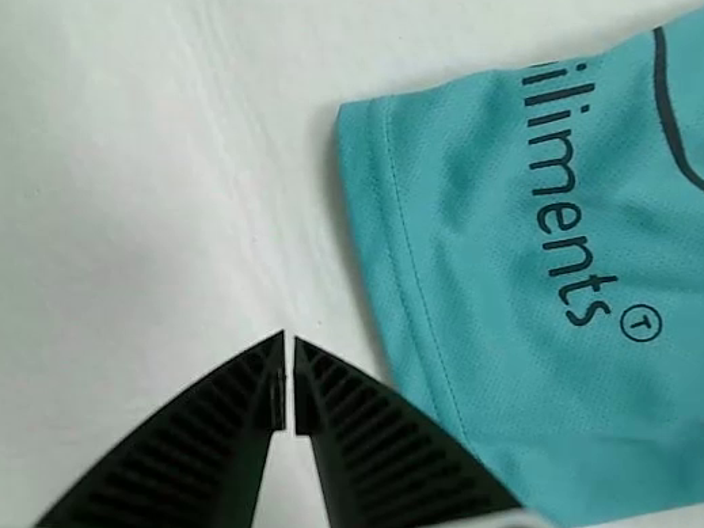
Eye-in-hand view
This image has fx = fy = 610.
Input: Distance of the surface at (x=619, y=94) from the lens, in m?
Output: I'd say 0.18 m.
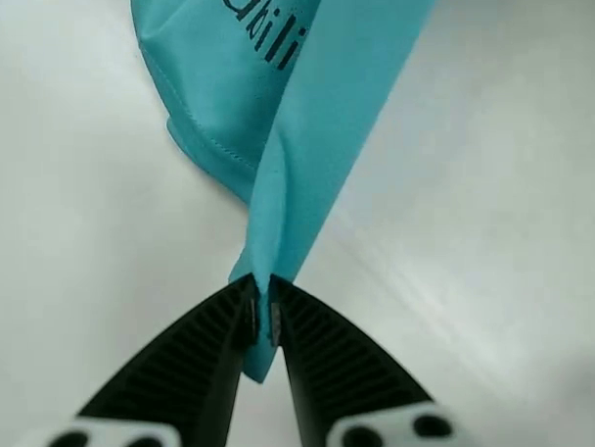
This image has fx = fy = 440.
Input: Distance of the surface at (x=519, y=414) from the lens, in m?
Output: I'd say 0.22 m.
